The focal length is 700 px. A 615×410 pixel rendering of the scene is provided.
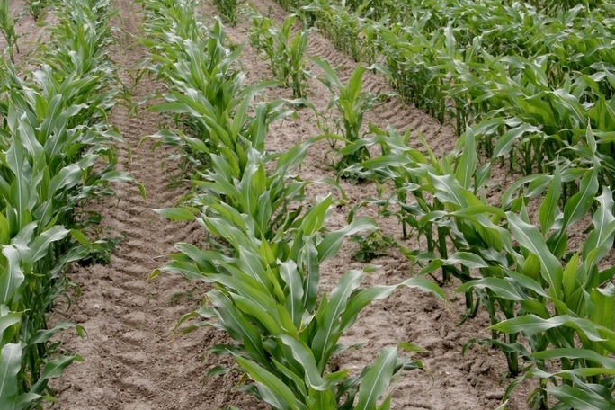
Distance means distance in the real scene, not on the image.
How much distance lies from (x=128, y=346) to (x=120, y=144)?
262cm

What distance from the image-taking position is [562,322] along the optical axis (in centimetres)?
206

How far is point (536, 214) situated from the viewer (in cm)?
420

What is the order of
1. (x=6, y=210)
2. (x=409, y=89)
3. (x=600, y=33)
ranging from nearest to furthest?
(x=6, y=210)
(x=600, y=33)
(x=409, y=89)

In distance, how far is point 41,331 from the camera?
2.65 meters

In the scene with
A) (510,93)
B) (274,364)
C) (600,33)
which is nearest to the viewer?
(274,364)

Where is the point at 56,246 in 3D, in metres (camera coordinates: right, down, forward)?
(-1.30, 0.22, 3.56)

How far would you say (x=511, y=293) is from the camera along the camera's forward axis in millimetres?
2397

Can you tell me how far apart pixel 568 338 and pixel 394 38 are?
3.80m

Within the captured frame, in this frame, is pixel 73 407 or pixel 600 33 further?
pixel 600 33

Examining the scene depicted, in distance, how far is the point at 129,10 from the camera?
36.2 feet

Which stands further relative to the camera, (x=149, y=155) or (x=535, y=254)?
(x=149, y=155)

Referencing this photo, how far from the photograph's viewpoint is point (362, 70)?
4.91 metres

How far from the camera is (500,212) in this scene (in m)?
2.58

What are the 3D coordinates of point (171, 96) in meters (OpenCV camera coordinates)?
(-0.94, -0.75, 4.80)

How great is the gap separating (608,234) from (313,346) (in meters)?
1.11

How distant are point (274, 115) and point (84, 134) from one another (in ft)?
3.85

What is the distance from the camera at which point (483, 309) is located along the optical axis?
10.8 feet

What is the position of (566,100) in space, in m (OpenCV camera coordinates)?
(1.32, -0.54, 3.62)

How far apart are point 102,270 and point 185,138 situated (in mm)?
872

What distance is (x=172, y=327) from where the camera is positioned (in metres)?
3.44

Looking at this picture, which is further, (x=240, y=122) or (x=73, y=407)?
(x=240, y=122)

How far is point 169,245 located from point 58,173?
1064 mm
